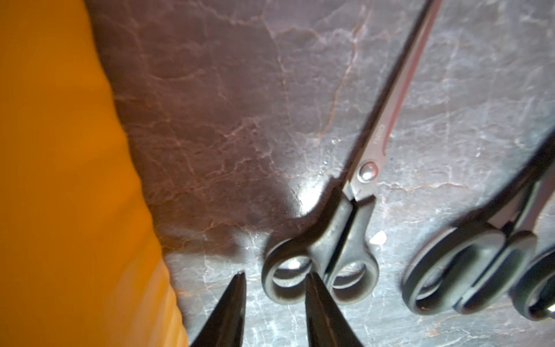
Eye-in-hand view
With respect to the gripper tips, the lateral displacement of the scissors at column 332, row 243 is 1.1in right.
